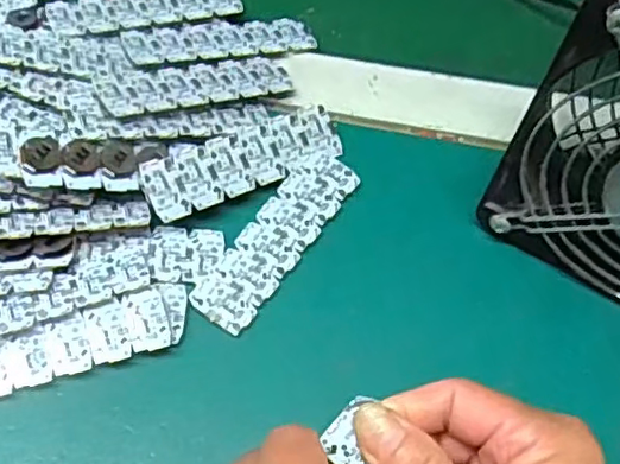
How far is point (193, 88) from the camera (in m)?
0.364
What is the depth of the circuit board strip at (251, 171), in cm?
35.2
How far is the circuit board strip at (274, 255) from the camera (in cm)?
34.6
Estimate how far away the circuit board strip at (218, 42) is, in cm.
39.0
